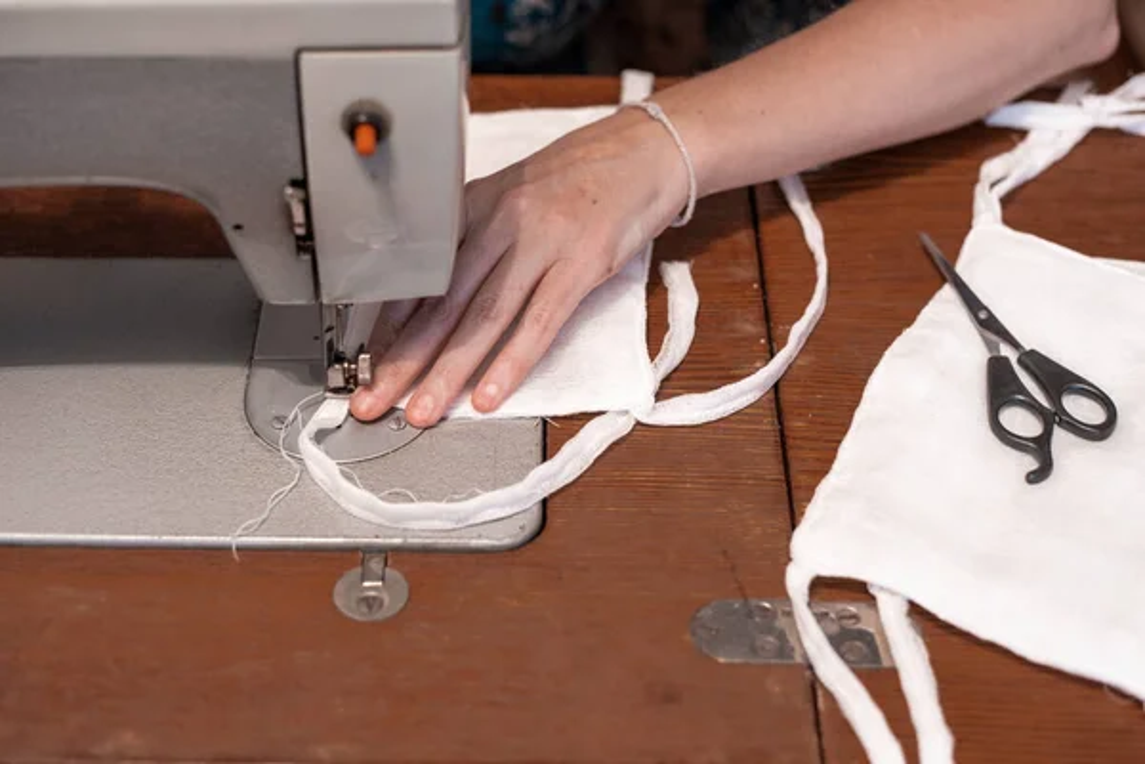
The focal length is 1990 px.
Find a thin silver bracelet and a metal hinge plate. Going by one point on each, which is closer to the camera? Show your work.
Thin silver bracelet: at (682, 151), depth ≈ 102.9 cm
Metal hinge plate: at (783, 636), depth ≈ 85.7 cm
Compare the depths: 85.7 < 102.9
Answer: metal hinge plate
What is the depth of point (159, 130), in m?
0.818
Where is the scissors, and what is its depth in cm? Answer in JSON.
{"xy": [1018, 390], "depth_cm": 94.1}
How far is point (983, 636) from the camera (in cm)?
85.5
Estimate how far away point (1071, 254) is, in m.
1.031
